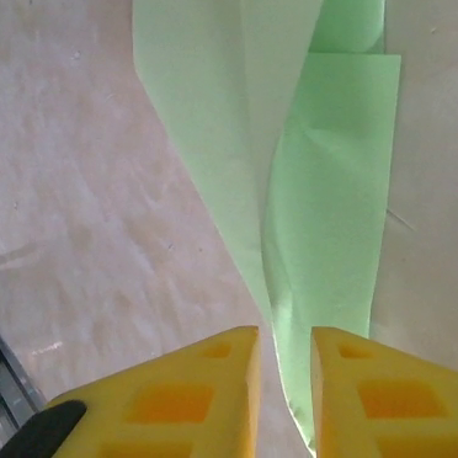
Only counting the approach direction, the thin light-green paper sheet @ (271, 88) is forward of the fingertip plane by 5 cm.
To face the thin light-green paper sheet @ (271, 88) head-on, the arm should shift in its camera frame up.
